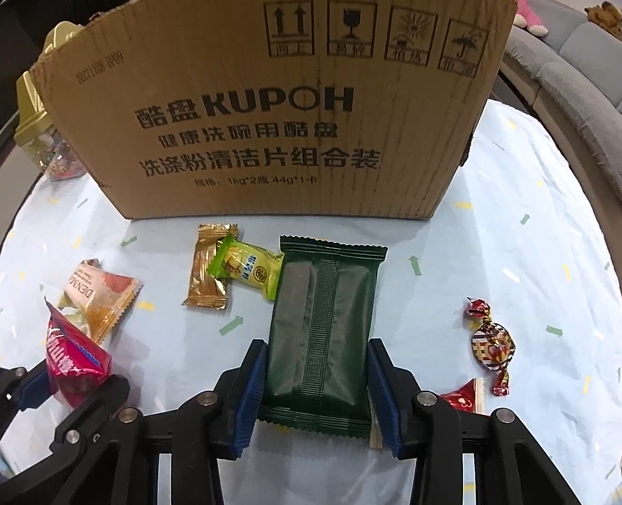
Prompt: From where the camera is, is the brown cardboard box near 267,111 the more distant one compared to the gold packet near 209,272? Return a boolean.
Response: false

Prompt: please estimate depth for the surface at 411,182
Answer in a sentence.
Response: The camera sees the surface at 411,182 at a depth of 14.3 centimeters.

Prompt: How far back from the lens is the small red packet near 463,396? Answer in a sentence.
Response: Along the camera's viewing axis, the small red packet near 463,396 is 11.1 centimeters out.

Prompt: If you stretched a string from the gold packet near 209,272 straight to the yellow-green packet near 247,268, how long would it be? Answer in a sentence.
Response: The straight-line distance between the gold packet near 209,272 and the yellow-green packet near 247,268 is 2.4 centimeters.

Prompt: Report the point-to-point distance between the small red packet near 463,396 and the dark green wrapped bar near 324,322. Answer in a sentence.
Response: Taking depth into account, the small red packet near 463,396 and the dark green wrapped bar near 324,322 are 8.3 centimeters apart.

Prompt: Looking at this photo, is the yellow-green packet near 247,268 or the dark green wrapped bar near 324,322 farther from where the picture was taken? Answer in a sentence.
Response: Ranking the yellow-green packet near 247,268 and the dark green wrapped bar near 324,322 by depth, the farther comes out as the yellow-green packet.

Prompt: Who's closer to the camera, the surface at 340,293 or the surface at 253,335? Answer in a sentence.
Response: Of the two, the surface at 340,293 and the surface at 253,335, the one nearest the camera is the surface at 340,293.

